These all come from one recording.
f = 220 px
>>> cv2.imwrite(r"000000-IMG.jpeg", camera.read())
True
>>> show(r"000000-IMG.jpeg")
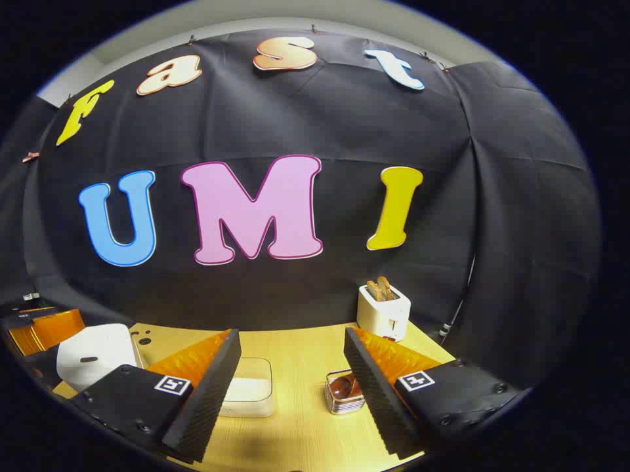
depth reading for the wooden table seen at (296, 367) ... 0.48 m
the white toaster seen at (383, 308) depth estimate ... 0.55 m
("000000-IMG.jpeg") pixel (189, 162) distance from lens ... 0.43 m
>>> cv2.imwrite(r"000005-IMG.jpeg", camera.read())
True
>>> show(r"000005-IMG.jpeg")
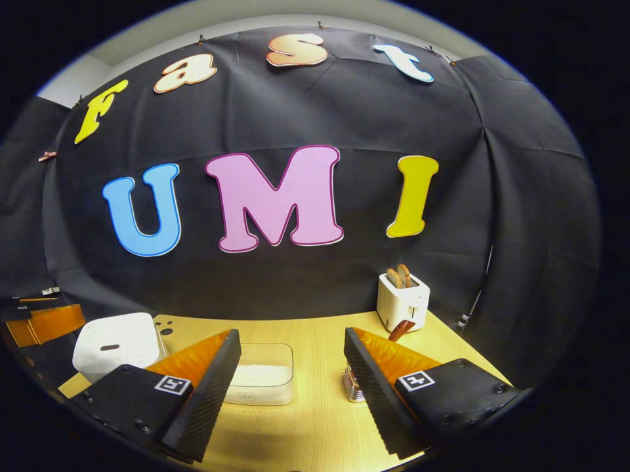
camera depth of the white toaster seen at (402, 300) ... 0.54 m
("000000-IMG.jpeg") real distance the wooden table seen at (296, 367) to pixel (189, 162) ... 0.69 m
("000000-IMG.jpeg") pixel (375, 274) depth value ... 0.69 m
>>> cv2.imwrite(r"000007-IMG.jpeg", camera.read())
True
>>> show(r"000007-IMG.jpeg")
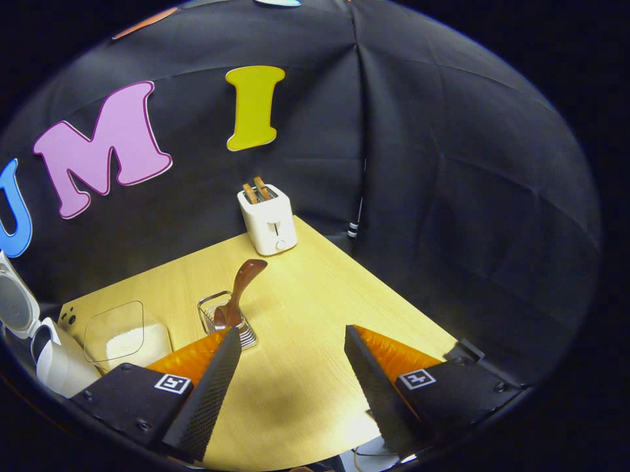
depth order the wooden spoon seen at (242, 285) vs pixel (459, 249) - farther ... Pixel (459, 249)
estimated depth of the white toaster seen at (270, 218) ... 0.52 m
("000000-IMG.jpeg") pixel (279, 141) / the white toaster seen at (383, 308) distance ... 0.58 m
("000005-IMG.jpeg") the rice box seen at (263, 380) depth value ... 0.38 m
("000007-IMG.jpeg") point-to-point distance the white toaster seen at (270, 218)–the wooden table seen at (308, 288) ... 0.22 m
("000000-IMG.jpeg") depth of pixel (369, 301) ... 0.61 m
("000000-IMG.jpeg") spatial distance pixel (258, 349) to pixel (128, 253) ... 0.53 m
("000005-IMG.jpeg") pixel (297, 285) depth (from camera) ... 0.66 m
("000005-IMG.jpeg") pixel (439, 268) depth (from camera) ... 0.70 m
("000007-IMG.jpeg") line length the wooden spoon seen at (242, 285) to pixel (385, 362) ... 0.25 m
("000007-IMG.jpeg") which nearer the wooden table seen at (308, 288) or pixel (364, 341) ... Pixel (364, 341)
